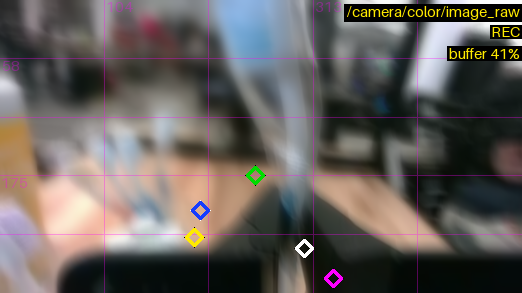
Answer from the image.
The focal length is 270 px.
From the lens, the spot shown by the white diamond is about 8cm away.
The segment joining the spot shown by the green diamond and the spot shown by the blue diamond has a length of 19cm.
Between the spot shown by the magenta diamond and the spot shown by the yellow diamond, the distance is 37cm.
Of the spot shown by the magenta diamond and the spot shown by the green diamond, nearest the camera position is the spot shown by the magenta diamond.
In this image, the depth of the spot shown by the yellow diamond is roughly 39cm.
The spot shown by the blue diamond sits 46cm from the camera.
